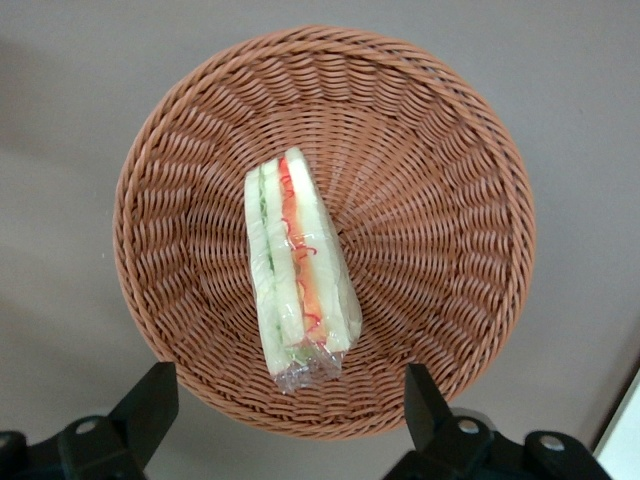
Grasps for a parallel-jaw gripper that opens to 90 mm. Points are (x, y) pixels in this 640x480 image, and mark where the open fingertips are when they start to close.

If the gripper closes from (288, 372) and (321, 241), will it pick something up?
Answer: No

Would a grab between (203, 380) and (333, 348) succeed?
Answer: No

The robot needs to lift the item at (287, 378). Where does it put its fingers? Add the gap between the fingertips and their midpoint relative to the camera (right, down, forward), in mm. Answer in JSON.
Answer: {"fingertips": [[246, 320], [358, 270]], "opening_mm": 74, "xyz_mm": [-13, 30, 227]}

